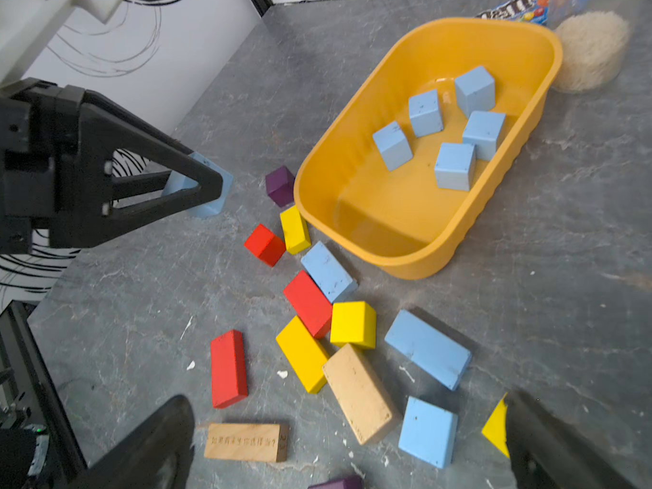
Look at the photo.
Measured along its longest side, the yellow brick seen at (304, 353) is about 0.060 m.
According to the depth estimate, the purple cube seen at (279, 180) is 0.378 m from the camera.
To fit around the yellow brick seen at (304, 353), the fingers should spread 0.032 m.
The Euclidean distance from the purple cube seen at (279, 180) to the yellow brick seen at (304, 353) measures 0.187 m.
